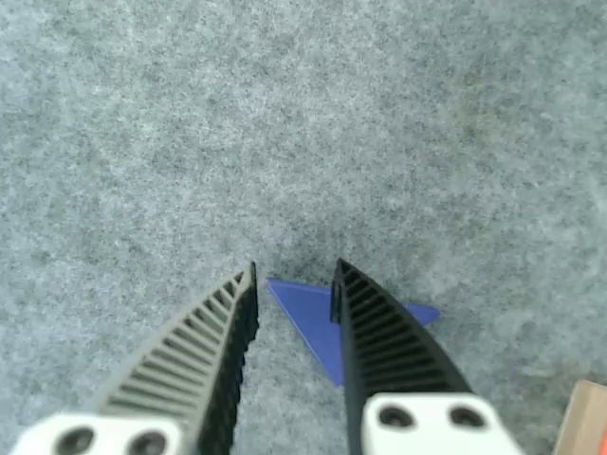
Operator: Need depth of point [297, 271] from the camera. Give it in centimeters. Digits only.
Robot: 16.1
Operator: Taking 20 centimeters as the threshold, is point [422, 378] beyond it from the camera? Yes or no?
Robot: No
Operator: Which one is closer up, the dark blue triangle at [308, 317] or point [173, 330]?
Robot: point [173, 330]
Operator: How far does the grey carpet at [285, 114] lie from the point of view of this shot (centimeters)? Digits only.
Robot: 16.2
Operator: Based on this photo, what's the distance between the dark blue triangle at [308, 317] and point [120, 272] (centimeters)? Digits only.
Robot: 7.1
